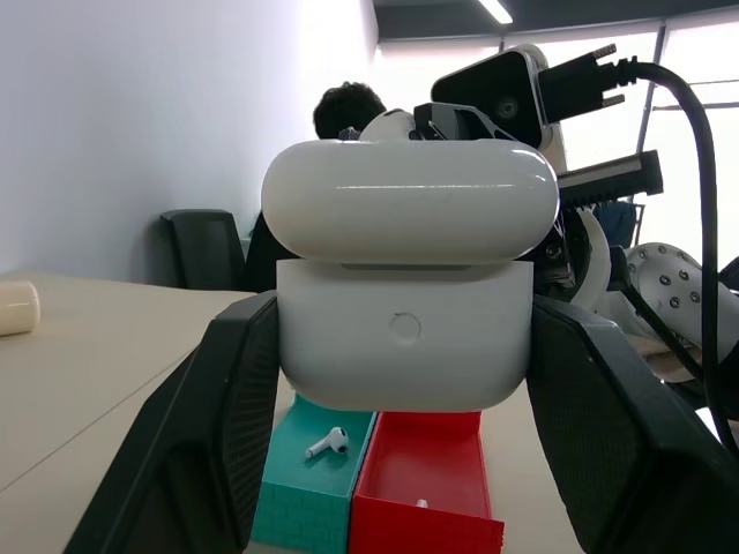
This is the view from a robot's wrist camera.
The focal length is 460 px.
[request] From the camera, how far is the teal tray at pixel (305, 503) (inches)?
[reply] 9.3 in
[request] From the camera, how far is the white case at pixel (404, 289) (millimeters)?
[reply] 88 mm
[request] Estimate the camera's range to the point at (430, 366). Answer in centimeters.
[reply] 8.6 cm
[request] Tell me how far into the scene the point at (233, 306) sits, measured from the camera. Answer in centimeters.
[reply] 8.8 cm
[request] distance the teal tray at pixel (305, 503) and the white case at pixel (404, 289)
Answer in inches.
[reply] 7.6 in
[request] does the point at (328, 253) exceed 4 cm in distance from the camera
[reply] yes
